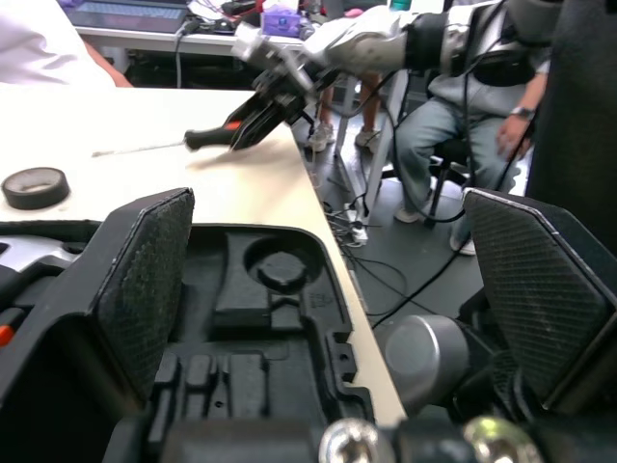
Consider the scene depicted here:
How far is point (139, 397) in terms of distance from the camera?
6.7cm

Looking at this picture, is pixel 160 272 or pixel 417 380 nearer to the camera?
pixel 160 272

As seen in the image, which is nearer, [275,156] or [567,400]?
[567,400]

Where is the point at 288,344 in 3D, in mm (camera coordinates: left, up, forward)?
(11, -71, 236)

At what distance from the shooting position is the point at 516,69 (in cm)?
35.1

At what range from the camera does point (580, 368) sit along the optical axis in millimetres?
62

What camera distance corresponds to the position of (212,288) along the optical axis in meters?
0.27

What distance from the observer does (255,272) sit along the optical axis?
0.903ft

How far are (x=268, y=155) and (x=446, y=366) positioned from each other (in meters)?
0.30

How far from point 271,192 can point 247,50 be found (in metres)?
0.15

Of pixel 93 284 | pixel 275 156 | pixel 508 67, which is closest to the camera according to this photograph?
pixel 93 284

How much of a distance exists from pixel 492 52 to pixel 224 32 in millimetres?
820

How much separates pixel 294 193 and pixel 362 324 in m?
0.17

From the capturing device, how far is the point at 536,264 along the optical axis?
71mm

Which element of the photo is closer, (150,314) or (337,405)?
(150,314)

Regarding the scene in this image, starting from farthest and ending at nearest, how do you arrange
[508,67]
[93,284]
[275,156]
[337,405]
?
1. [275,156]
2. [508,67]
3. [337,405]
4. [93,284]

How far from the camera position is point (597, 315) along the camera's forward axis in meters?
0.06

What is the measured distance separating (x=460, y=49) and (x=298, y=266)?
272mm

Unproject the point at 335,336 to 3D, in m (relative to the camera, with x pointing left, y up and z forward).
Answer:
(-0.017, -0.063, 0.228)

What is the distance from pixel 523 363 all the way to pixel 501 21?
365 mm

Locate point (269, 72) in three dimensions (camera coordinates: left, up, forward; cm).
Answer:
(4.1, 17.4, 41.6)

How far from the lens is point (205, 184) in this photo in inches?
15.70

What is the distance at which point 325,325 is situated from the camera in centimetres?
23.3
